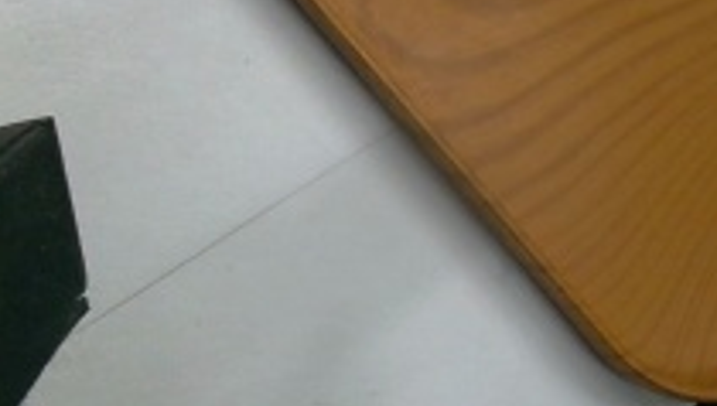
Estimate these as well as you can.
Q: The surface at column 196, row 342 is it farther from camera than the surface at column 5, row 199? (Y/N)
A: Y
Q: Need depth of the surface at column 554, row 213 from the camera. Use inches.
A: 7.9 inches
Q: Tell me how far into the scene the surface at column 677, row 305 sits, measured from the camera. Use inches.
A: 7.7 inches
Q: depth from camera for the surface at column 503, row 380
Use inches.
A: 7.2 inches
Q: is the surface at column 657, row 315 further away than 3 inches from cam
(Y/N)
A: Y
Q: Depth to the surface at column 295, row 308, please. Use inches.
A: 7.1 inches
